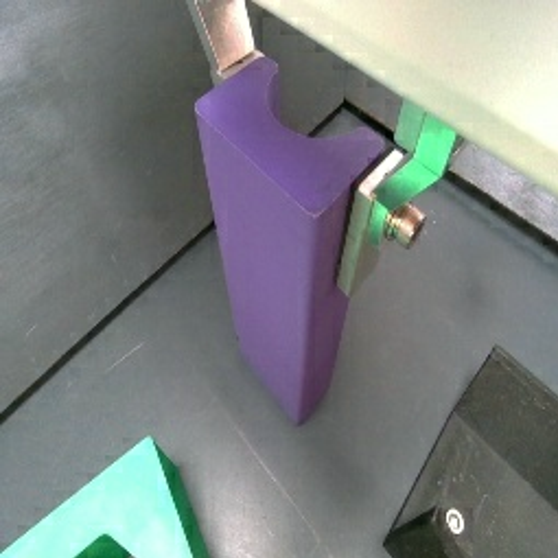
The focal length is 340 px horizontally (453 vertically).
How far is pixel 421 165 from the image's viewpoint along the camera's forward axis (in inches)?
4.09

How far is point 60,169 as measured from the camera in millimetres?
229

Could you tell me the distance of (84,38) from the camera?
233 millimetres

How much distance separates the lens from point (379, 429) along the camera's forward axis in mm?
220

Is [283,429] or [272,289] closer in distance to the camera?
[272,289]

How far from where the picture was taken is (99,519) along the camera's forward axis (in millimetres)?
153

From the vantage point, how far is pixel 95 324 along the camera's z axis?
0.24m

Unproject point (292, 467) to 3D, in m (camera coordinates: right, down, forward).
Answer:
(0.008, 0.087, 0.210)

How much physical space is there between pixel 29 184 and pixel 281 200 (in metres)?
0.20

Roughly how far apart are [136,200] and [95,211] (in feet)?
0.10

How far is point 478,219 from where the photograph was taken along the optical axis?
0.30 m

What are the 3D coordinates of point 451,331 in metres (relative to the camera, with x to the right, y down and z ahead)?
(0.126, 0.029, 0.249)

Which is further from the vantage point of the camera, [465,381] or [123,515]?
[465,381]

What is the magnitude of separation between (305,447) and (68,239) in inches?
7.53

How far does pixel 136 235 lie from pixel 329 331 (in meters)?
0.16

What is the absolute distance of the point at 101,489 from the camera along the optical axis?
15.9 centimetres

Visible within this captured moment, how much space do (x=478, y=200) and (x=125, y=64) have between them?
0.988 ft

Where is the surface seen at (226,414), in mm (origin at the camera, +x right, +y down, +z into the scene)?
(-35, 67, 224)

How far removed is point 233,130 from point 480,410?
0.19 metres

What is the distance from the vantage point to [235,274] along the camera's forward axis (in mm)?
181

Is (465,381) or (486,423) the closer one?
(486,423)

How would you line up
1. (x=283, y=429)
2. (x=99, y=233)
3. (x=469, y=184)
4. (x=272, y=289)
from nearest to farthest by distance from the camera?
(x=272, y=289) → (x=283, y=429) → (x=99, y=233) → (x=469, y=184)

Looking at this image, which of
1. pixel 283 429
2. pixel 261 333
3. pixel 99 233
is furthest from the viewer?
pixel 99 233
